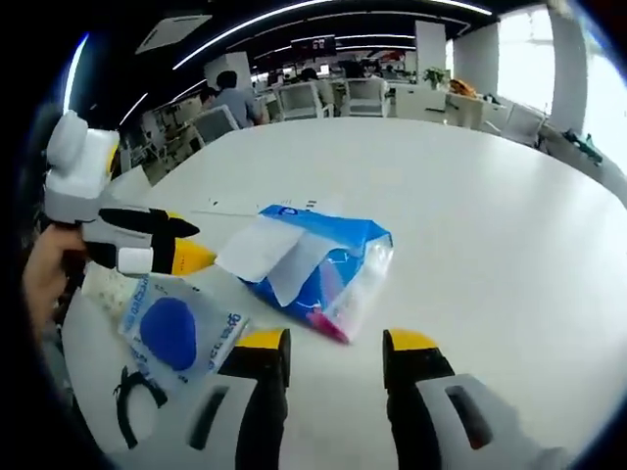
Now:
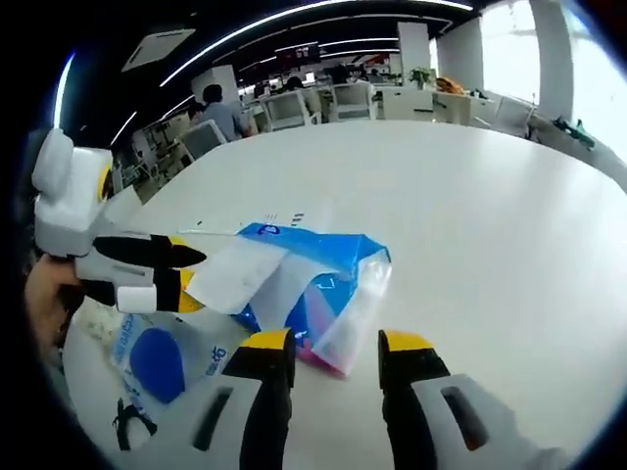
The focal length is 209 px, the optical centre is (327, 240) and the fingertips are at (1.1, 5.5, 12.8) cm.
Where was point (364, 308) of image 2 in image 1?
[369, 285]
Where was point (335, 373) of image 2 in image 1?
[341, 338]
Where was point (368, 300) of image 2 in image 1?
[373, 278]
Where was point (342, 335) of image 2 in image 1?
[348, 305]
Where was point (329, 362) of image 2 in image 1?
[336, 327]
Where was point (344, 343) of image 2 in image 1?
[350, 312]
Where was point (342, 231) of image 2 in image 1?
[352, 216]
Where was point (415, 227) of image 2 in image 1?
[418, 221]
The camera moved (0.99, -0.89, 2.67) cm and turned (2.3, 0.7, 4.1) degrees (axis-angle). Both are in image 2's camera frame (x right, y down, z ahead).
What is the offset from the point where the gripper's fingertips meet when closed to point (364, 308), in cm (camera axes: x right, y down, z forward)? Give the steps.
Match in image 1: (369, 285)
Lens distortion: too large to triangulate
Estimated depth ≈ 16.2 cm
Right of the camera ≈ 3.0 cm
Down from the camera ≈ 5.6 cm
From the fingertips = (right, down, depth) − fingertips = (3.0, 5.6, 16.2) − (1.1, 5.5, 12.8) = (1.9, 0.1, 3.4) cm
Between the fingers? no
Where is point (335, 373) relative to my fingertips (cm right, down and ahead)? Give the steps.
Match in image 1: (341, 338)
Lens distortion: too large to triangulate
Estimated depth ≈ 13.5 cm
Right of the camera ≈ 0.6 cm
Down from the camera ≈ 10.2 cm
From the fingertips = (right, down, depth) − fingertips = (0.6, 10.2, 13.5) − (1.1, 5.5, 12.8) = (-0.5, 4.7, 0.7) cm
Between the fingers? no
